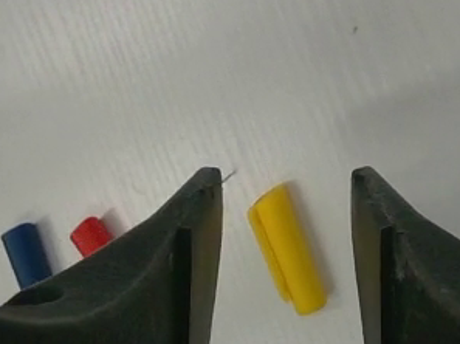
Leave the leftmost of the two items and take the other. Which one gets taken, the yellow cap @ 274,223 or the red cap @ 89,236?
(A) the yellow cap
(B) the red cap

A

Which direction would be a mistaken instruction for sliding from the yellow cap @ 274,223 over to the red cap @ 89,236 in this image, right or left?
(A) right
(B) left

A

